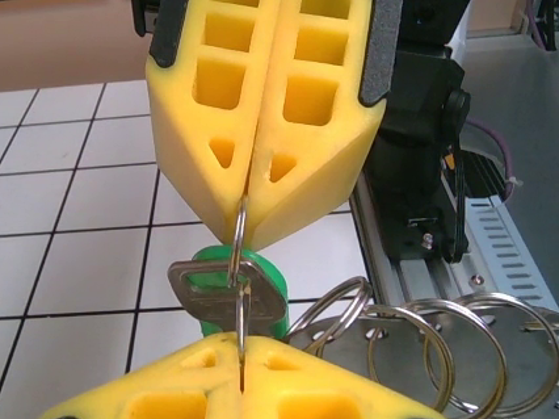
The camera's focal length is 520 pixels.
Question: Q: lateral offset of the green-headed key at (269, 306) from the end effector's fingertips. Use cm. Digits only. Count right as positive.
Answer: 0.7

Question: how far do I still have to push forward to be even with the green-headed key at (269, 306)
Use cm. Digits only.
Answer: 1.8

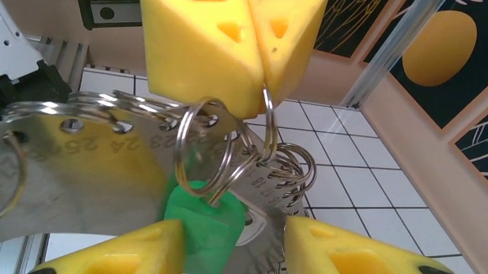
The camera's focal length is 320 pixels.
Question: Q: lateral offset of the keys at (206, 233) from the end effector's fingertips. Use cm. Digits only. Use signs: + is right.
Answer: -0.8

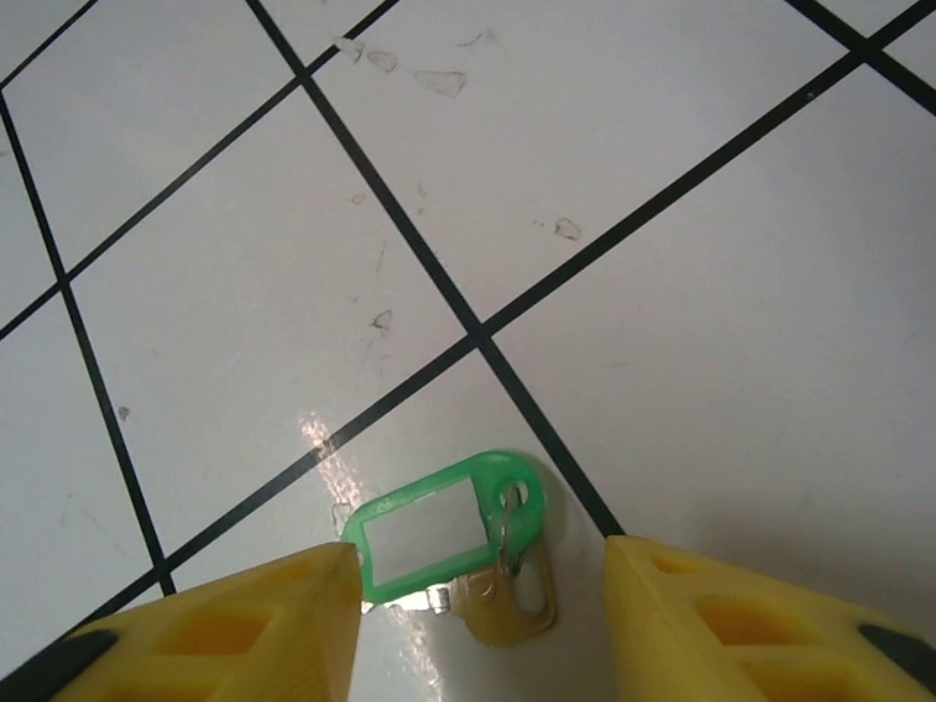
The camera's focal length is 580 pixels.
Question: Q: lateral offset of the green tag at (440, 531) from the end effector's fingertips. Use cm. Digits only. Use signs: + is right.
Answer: -0.8

